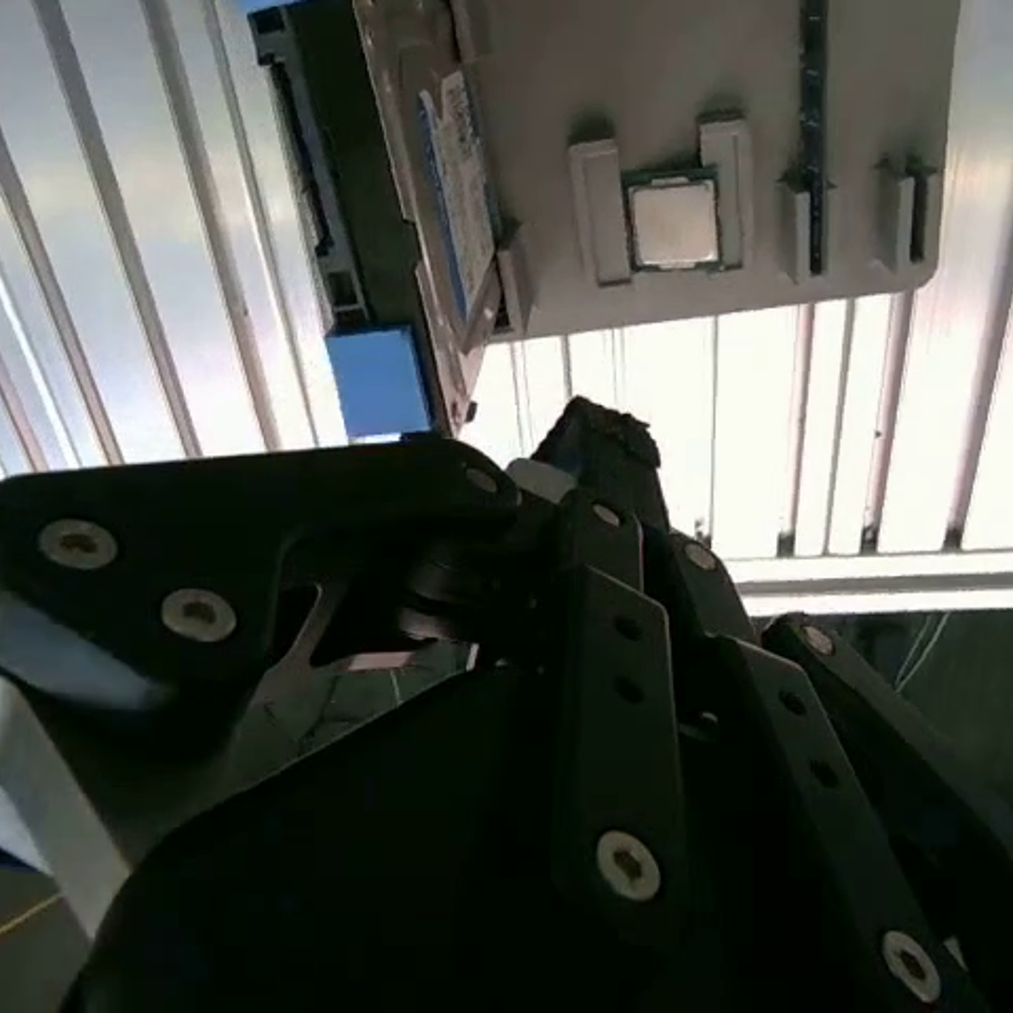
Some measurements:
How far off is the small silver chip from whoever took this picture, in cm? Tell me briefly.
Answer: From the viewpoint of this photo, the small silver chip is 31.5 cm away.
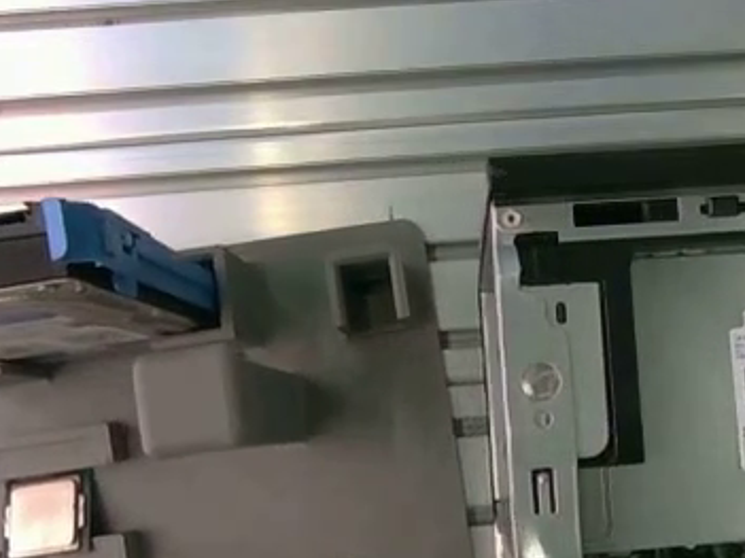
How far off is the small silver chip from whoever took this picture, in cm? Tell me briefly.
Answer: From the viewpoint of this photo, the small silver chip is 35.5 cm away.
